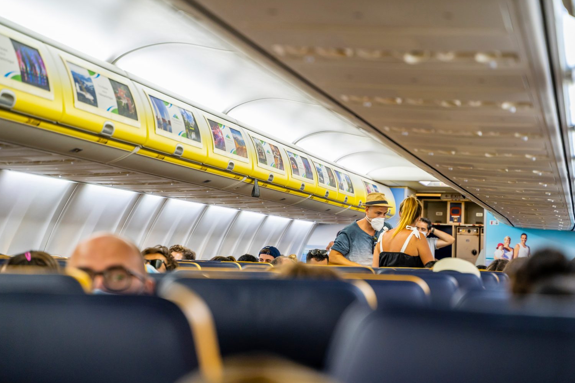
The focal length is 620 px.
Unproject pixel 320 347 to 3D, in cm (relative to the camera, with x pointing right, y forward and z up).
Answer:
(13, 250, -63)

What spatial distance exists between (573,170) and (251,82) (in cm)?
828

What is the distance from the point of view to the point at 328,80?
20.6ft

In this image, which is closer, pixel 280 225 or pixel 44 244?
pixel 44 244

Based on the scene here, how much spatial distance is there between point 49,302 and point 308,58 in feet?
14.5

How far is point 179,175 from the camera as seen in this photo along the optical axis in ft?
46.8

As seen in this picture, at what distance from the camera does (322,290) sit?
249 cm

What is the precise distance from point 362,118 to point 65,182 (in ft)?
36.0

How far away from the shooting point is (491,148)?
31.7ft

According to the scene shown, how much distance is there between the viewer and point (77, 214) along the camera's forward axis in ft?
56.7

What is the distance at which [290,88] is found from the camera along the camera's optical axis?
16420 millimetres

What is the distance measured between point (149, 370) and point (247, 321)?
108cm

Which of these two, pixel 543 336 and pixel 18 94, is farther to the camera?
pixel 18 94

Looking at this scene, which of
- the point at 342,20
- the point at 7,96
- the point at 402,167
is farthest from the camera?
the point at 402,167

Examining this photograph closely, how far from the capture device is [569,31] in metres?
5.15

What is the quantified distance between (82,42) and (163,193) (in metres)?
6.94

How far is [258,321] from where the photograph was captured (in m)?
2.51

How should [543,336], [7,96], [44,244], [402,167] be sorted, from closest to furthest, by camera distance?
[543,336] < [7,96] < [44,244] < [402,167]

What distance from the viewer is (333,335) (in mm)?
2523

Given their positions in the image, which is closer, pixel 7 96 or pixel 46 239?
pixel 7 96

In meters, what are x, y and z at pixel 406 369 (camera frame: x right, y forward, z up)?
(0.27, 1.43, -0.41)

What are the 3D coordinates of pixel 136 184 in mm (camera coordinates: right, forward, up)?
(-3915, 16154, 179)

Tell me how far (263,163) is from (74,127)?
7.83 meters
